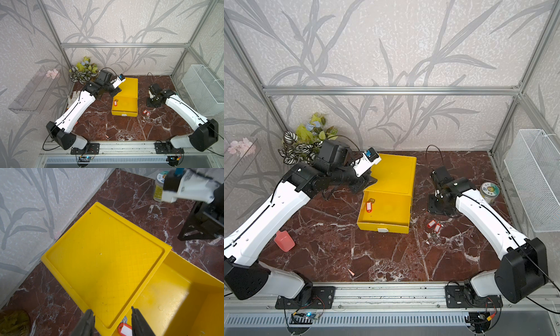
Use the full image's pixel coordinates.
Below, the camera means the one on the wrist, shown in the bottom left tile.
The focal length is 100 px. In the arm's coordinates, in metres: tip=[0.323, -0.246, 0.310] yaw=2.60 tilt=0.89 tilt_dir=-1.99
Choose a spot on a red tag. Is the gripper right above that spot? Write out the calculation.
Red tag: at (124, 330)
Spot straight below the gripper: (119, 309)
Offset right in the image ≈ 0.006 m
Offset up in the image ≈ -0.039 m
Image right, in the arm's axes = (cos(yaw), sin(yaw)) = (cos(2.60), sin(2.60)) = (-0.857, 0.516)
Image up, in the arm's axes = (-sin(yaw), cos(yaw)) = (-0.516, -0.857)
Move = offset right · image right + offset up · image up = 0.006 · (-0.857, 0.516) + (-0.039) · (-0.516, -0.857) = (0.015, 0.037) m
Goal = tip + move = (0.323, -0.246) + (0.015, 0.037) = (0.338, -0.209) m
Distance to move = √(0.015² + 0.037²) = 0.040 m
Lined up (within 0.02 m)? 0.040 ≥ 0.02, so no
